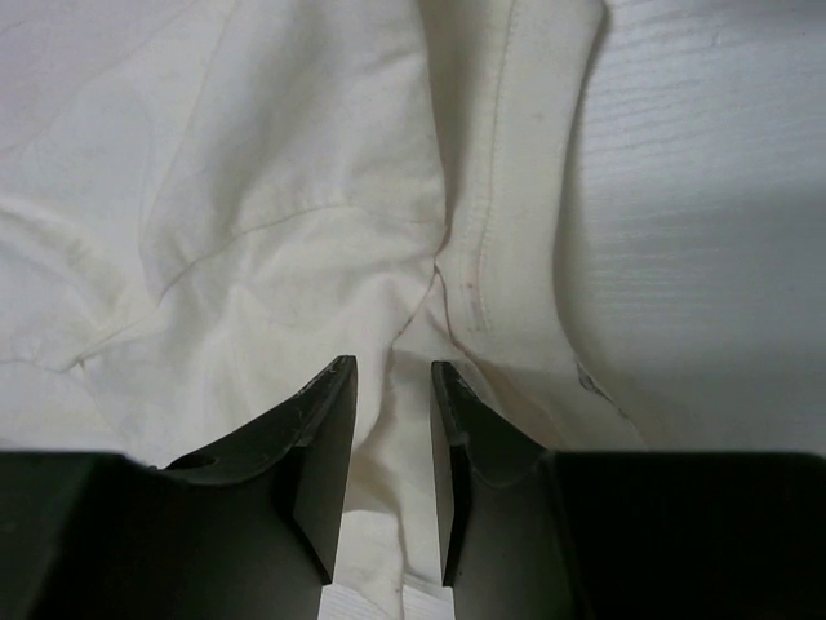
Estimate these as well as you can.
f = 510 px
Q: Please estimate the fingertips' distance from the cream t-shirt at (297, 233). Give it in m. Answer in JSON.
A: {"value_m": 0.060}
